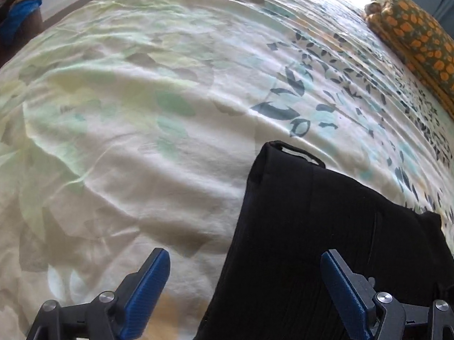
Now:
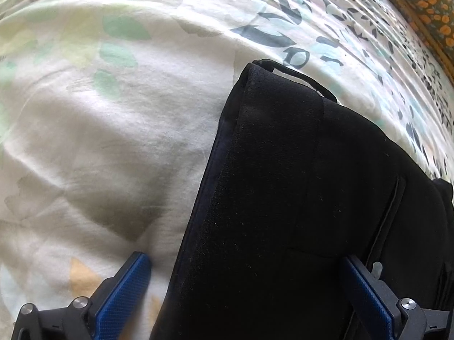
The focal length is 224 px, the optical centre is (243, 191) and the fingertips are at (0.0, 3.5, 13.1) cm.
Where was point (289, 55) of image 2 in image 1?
[295, 126]
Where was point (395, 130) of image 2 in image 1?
[383, 176]
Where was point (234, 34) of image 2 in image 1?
[254, 111]
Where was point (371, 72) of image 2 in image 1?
[363, 128]
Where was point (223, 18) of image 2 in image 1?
[244, 97]
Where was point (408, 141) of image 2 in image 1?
[396, 183]
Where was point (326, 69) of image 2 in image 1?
[323, 134]
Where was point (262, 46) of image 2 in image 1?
[274, 121]
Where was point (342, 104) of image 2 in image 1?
[332, 164]
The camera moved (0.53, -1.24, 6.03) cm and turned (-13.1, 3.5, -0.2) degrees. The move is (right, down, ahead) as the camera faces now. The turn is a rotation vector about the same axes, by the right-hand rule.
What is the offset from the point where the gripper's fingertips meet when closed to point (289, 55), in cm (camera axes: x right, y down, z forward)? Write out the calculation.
In image 1: (295, 126)
Lens distortion: too large to triangulate
Depth by eye ≈ 15.7 cm
Right of the camera ≈ 3.8 cm
Down from the camera ≈ -11.2 cm
From the fingertips = (right, down, depth) − fingertips = (3.8, -11.2, 15.7) − (0.0, 3.5, 13.1) = (3.8, -14.7, 2.6) cm
Between the fingers? no
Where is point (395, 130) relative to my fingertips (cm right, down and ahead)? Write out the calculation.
In image 1: (383, 176)
Lens distortion: too large to triangulate
Depth by eye ≈ 19.9 cm
Right of the camera ≈ 16.8 cm
Down from the camera ≈ -6.8 cm
From the fingertips = (right, down, depth) − fingertips = (16.8, -6.8, 19.9) − (0.0, 3.5, 13.1) = (16.8, -10.3, 6.8) cm
Between the fingers? no
